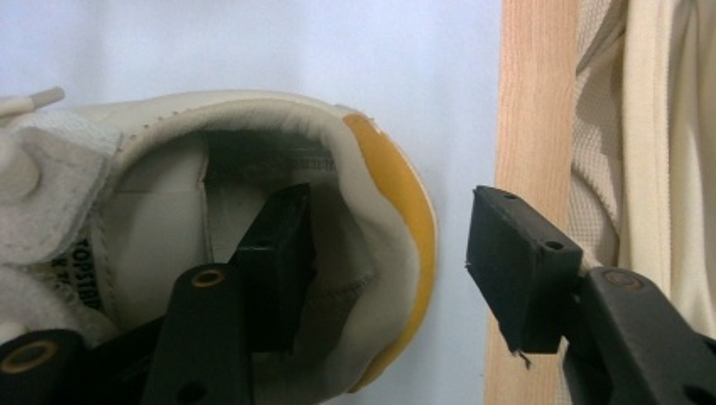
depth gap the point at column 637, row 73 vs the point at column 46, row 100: 5.9 cm.
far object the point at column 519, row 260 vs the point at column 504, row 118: The point at column 504, row 118.
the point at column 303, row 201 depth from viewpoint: 9.1 cm.
